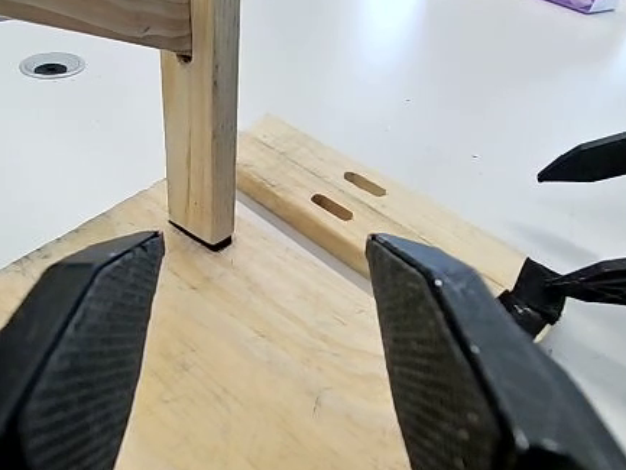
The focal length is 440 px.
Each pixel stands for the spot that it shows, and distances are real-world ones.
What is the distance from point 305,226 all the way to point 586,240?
199 millimetres

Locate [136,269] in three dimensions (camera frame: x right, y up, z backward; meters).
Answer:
(-0.033, -0.007, -0.079)

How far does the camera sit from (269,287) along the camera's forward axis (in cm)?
22.1

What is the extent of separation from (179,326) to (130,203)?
95 mm

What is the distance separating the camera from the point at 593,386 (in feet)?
0.782

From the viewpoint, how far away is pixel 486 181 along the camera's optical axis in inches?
14.38

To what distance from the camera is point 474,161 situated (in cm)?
38.6

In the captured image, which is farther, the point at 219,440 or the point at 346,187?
the point at 346,187

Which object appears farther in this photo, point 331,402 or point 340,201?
point 340,201

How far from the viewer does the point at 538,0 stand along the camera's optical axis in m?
0.774

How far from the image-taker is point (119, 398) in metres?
0.076

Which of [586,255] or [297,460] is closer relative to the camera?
[297,460]

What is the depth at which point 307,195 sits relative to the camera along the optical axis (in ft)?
0.938

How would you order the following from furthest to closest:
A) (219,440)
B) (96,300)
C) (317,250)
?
(317,250) > (219,440) > (96,300)

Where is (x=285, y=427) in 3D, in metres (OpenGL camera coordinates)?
(-0.011, -0.074, -0.170)

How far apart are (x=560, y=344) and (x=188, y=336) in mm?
199

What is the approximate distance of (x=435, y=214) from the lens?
0.291 meters

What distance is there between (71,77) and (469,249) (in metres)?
0.388

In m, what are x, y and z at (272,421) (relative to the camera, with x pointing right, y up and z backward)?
(-0.016, -0.072, -0.170)

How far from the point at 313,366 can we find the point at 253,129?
20.6 cm

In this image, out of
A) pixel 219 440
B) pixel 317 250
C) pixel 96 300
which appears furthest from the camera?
pixel 317 250

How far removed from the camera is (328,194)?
290 mm

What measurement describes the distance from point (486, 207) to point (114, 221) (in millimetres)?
262
